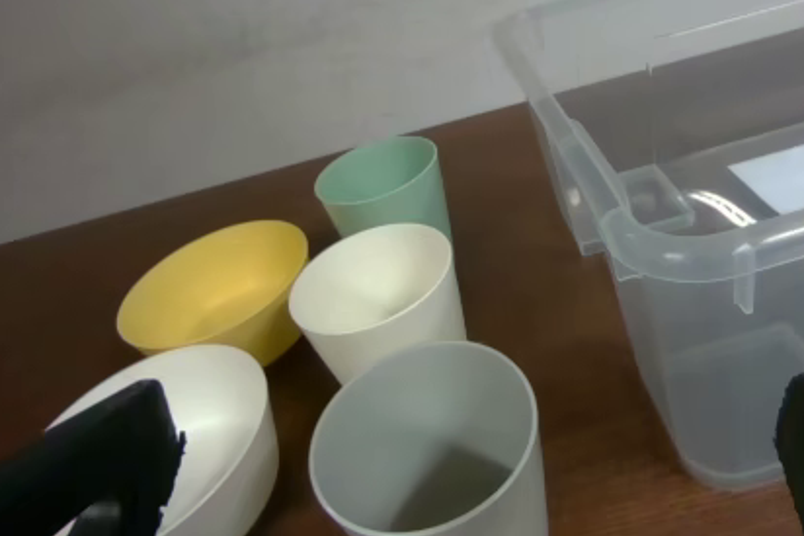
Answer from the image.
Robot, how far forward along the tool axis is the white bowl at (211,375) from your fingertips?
About 7.1 inches.

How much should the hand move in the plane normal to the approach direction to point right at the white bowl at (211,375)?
5.5 inches left, 6.2 inches down.

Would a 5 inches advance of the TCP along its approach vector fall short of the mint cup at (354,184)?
Yes.

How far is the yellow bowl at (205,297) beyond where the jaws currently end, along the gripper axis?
About 11.1 inches.

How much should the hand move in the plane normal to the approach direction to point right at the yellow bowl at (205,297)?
7.5 inches left, 7.2 inches down.

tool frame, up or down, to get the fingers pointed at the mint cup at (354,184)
Down.

